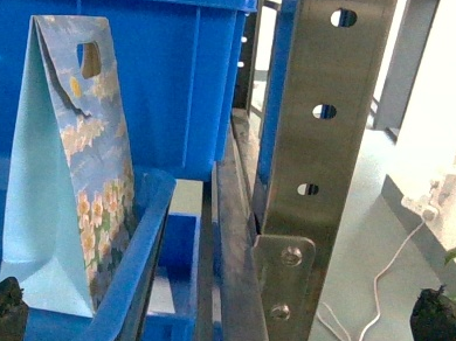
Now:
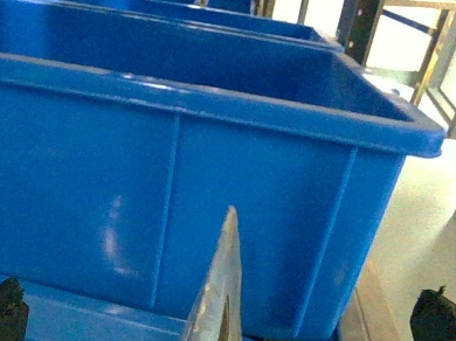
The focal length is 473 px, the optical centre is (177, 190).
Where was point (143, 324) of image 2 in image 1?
hidden
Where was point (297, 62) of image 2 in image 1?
hidden
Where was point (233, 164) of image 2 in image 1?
[121, 31]
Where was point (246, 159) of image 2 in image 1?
[129, 26]
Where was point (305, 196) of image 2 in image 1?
[173, 51]
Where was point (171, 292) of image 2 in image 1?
hidden
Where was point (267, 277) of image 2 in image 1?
[157, 121]
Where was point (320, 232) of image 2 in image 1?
[188, 79]
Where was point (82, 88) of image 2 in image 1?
out of view
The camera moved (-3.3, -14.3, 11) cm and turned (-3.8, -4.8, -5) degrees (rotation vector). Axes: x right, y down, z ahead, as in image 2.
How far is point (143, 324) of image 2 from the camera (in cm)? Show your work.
Match in image 1: hidden, so can't triangulate
Depth by eye ≈ 30.6 cm
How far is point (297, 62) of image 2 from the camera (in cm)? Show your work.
Match in image 1: hidden, so can't triangulate
Depth by eye ≈ 57.1 cm
